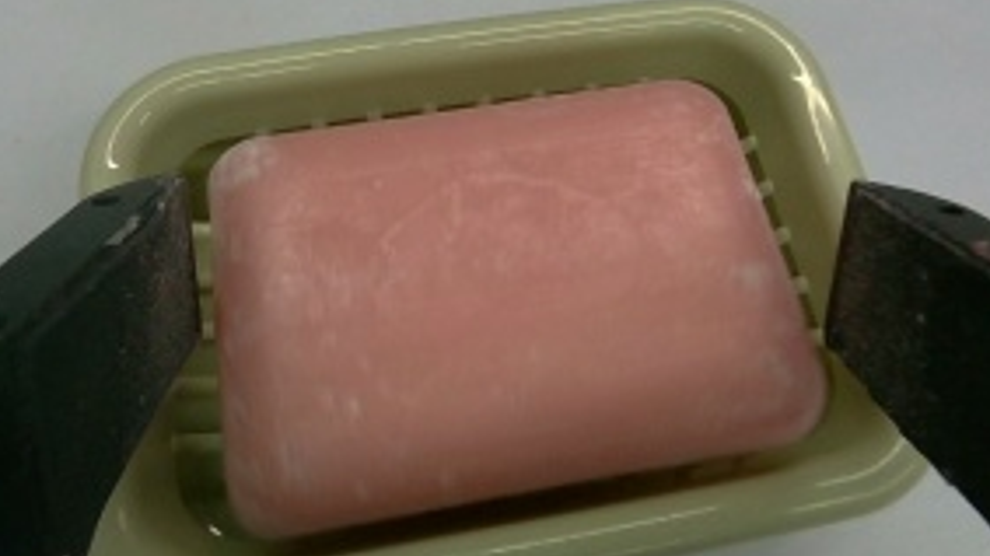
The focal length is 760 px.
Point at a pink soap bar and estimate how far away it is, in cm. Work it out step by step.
Position in the image: (512, 326)
Edge pixels: (223, 346), (773, 244)
Span in pixels = √((773 − 223)² + (346 − 244)²) = 559 px
True span ≈ 7.4 cm
Depth = focal length × true span ÷ span in pixels = 760 × 7.4 ÷ 559 = 10.1 cm
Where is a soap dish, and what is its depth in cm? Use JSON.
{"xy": [582, 529], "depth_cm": 9.9}
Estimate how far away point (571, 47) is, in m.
0.131
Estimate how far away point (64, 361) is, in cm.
6.6
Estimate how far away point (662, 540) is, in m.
0.099
